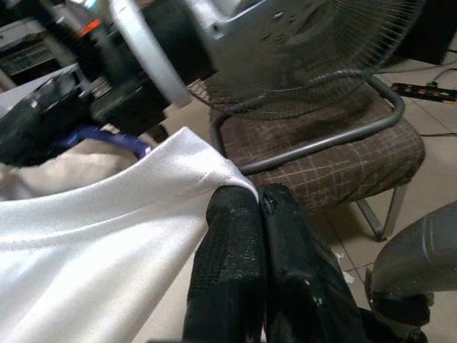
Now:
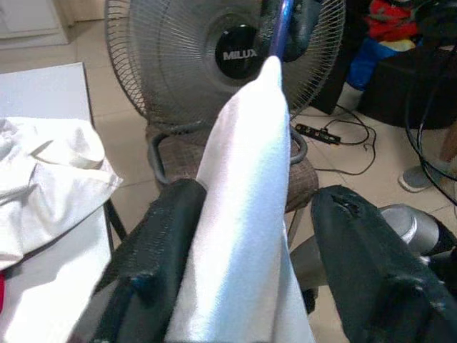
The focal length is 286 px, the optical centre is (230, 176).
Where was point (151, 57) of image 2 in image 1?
hidden
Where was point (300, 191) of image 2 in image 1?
[399, 162]
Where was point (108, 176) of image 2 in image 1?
[115, 160]
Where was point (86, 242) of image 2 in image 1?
hidden
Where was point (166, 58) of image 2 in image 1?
hidden
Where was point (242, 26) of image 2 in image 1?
out of view
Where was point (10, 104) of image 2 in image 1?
hidden
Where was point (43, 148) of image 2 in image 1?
hidden
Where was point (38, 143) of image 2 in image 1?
hidden
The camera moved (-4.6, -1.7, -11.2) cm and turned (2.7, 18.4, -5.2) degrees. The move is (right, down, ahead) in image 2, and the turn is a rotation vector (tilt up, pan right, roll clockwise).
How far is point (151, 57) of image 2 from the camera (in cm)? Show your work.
Match in image 1: hidden, so can't triangulate
Estimated depth ≈ 54.4 cm
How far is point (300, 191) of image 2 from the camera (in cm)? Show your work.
Match in image 1: (399, 162)
Lens distortion: small
With the camera's turn undone = (399, 162) rotated by (-2.7, -18.4, 5.2) degrees = (292, 186)
Parallax in x = 292 − 300 = -8 px, too small to triangulate
Estimated depth ≈ 77.8 cm
